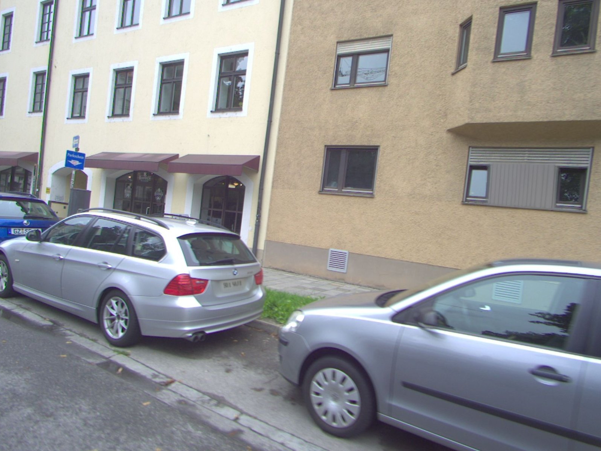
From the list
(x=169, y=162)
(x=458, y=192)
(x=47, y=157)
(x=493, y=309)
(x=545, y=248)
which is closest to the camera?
(x=493, y=309)

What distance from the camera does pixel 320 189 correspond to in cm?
1024

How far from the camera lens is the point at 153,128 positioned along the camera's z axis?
13.7 meters

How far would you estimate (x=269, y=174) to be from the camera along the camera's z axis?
36.3ft

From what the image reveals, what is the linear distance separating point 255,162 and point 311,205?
7.16 ft

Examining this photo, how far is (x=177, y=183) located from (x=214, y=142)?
2001mm

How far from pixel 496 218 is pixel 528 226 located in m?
0.64

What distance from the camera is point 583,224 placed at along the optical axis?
24.4 ft

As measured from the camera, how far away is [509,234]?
316 inches

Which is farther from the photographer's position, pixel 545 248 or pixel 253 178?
pixel 253 178

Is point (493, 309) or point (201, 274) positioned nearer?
point (493, 309)

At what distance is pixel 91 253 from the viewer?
14.6 feet

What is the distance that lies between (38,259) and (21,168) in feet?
60.8

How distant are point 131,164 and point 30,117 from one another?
888cm

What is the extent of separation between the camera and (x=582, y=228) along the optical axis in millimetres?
7443

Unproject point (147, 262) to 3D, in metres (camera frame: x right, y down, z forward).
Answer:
(-1.69, 0.39, 4.11)

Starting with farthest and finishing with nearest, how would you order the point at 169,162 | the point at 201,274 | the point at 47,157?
the point at 47,157
the point at 169,162
the point at 201,274

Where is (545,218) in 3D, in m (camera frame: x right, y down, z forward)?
(5.15, -0.14, 7.75)

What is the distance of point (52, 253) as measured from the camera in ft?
15.4

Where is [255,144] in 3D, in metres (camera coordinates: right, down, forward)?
(-1.39, -2.39, 11.42)

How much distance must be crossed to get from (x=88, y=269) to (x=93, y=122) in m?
13.5

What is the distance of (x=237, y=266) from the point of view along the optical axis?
435 cm

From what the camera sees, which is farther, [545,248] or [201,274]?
[545,248]
